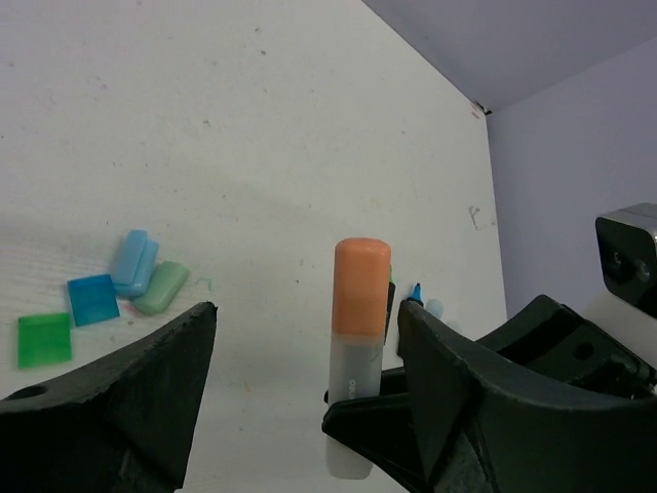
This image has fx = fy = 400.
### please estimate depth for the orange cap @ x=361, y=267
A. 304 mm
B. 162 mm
B

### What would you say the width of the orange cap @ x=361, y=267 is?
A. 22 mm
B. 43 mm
A

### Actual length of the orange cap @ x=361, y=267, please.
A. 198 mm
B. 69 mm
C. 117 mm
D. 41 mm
D

